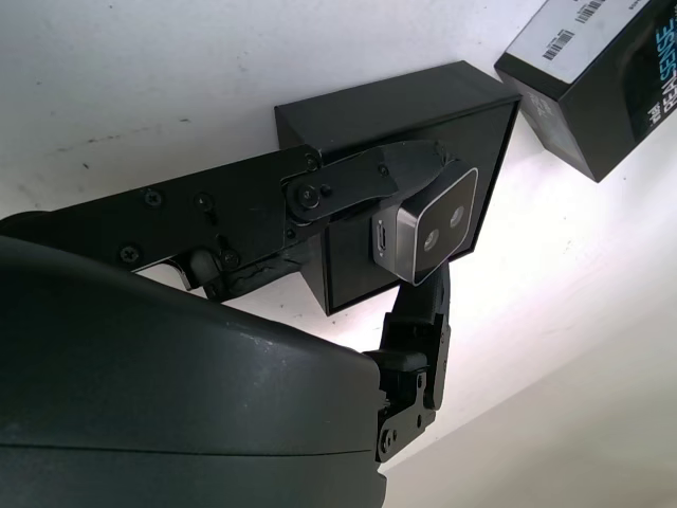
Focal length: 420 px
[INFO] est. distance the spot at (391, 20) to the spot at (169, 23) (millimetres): 79
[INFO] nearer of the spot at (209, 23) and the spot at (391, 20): spot at (209, 23)
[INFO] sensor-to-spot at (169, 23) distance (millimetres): 121
